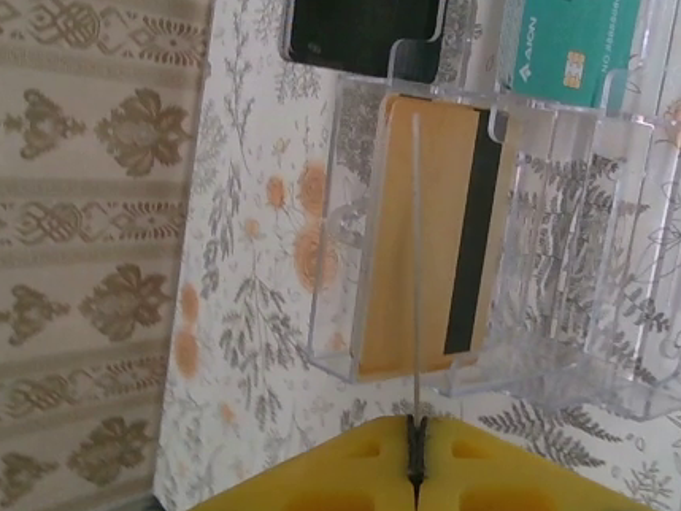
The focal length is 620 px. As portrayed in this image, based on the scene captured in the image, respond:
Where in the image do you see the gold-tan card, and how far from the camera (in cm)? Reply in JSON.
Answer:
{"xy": [438, 240], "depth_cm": 20.2}

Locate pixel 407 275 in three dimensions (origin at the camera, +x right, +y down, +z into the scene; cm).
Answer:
(2.2, 0.6, 20.0)

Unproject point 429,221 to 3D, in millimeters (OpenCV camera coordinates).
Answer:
(29, -11, 198)

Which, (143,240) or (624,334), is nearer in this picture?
(624,334)

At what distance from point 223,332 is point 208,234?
0.238ft

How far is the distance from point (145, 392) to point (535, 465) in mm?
546

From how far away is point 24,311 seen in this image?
1.578 ft

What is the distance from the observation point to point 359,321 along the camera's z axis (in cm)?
20.0

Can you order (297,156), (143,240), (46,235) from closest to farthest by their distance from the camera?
(297,156) < (46,235) < (143,240)

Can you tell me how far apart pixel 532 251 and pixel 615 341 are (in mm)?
50

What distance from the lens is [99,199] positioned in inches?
19.06

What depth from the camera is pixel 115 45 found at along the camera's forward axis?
449 millimetres

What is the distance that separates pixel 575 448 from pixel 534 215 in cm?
9.9

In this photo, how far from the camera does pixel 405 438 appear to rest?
8.4cm

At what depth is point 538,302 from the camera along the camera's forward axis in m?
0.260

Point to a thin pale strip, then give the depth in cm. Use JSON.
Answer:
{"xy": [418, 303], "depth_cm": 20.4}

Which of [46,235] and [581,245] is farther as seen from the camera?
[46,235]

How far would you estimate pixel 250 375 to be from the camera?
1.432 ft

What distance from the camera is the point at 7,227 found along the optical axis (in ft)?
1.480
